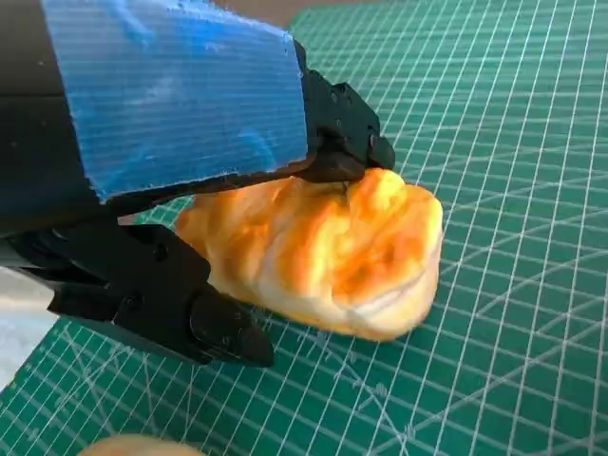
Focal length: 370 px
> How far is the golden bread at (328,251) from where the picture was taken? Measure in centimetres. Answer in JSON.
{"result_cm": 12.1}
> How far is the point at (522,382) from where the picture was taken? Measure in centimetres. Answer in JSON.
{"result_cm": 12.0}
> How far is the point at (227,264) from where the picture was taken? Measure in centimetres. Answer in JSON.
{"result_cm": 13.5}
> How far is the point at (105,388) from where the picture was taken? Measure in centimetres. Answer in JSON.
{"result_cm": 16.8}
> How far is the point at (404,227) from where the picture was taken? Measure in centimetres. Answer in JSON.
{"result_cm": 11.8}
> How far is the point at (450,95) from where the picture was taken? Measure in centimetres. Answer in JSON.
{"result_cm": 20.9}
